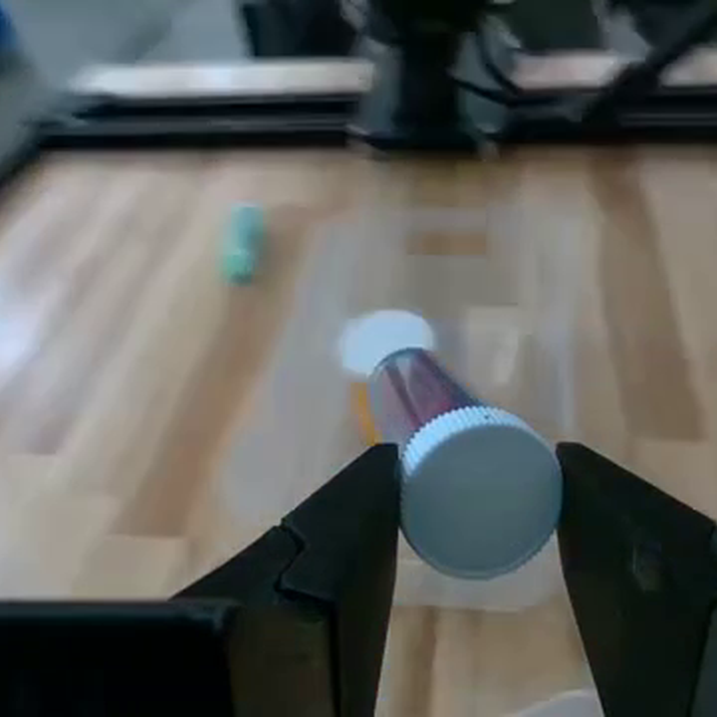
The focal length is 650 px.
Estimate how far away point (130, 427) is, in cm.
38.3
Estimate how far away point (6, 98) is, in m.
2.81
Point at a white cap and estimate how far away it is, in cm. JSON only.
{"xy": [482, 496], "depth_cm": 10.1}
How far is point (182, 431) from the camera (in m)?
0.38
